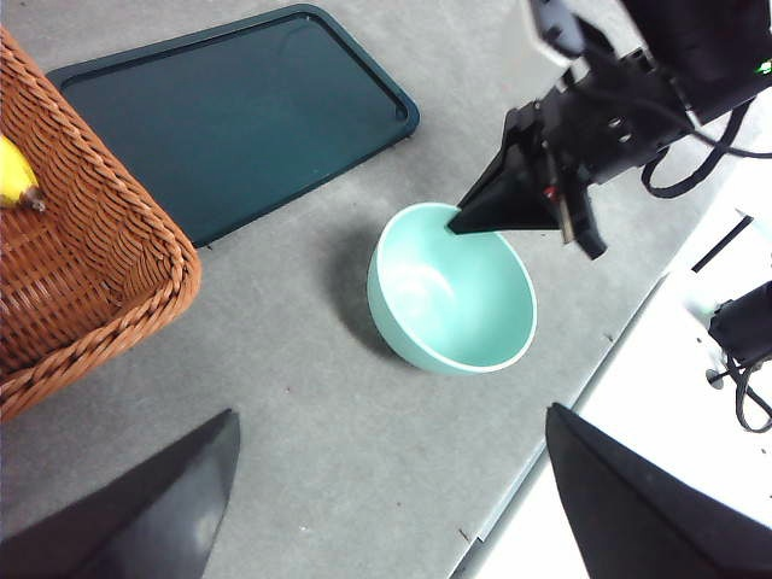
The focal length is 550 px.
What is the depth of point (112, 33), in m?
0.422
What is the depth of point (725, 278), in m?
0.574
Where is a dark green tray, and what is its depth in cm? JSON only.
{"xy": [230, 115], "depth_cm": 42.5}
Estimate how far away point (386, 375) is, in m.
0.373
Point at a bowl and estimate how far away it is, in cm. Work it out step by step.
Location: (452, 291)
Edges: (367, 288), (532, 288)
Span in pixels = 532 - 367 = 165 px
Real span: about 11.6 cm
Depth = focal length * real span / span in pixels = 550 * 11.6 / 165 = 38.7 cm
